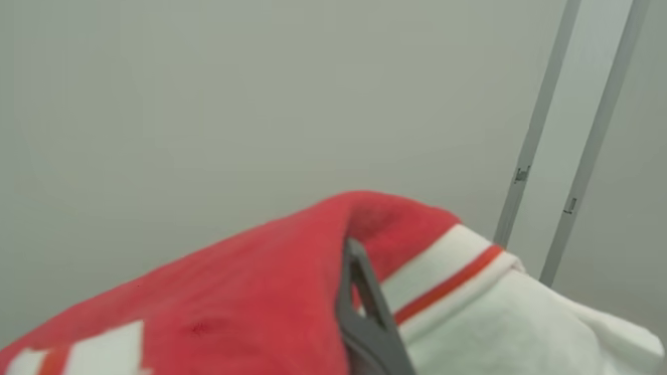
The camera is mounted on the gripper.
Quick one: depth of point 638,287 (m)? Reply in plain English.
The depth is 0.884 meters.
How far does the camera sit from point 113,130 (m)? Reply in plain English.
The camera is 0.531 meters from point 113,130.
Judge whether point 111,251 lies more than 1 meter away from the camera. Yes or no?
No.
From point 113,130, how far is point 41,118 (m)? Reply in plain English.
About 0.068 meters, straight-line.
